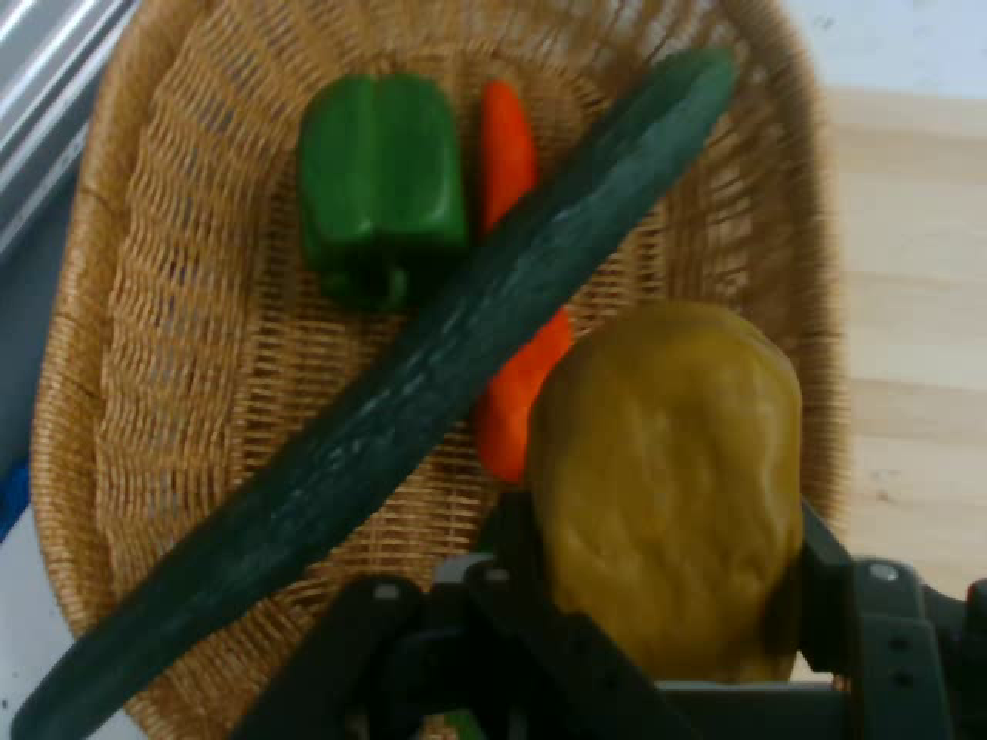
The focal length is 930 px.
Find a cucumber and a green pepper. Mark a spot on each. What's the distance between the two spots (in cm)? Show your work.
Cucumber: pixel (418, 386), depth ≈ 29.8 cm
Green pepper: pixel (383, 178), depth ≈ 34.4 cm
Gap across the image ≈ 7.8 cm
Depth gap = 34.4 − 29.8 = 4.6 cm
Total distance = √(gap across the image² + depth gap²) = √(7.8² + 4.6²) = 9.1 cm
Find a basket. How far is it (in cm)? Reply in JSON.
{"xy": [139, 386], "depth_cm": 35.5}
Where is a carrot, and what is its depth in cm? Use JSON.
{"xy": [511, 171], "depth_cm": 37.4}
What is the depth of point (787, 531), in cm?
14.7
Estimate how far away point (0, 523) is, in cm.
35.7
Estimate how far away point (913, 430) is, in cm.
37.5
